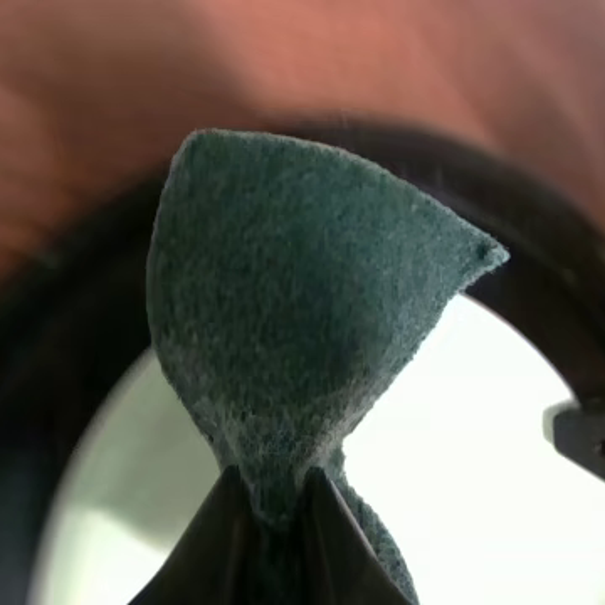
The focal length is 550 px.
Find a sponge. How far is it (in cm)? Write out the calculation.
Location: (303, 303)
Edges: (255, 528), (353, 155)
Apparent span = √((353 − 255)² + (528 − 155)²) = 386 px
Physical span ≈ 6.6 cm
Depth = focal length × physical span ÷ apparent span = 550 × 6.6 ÷ 386 = 9.4 cm
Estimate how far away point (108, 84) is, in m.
0.184
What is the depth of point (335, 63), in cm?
22.8
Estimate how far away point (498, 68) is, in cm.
27.5
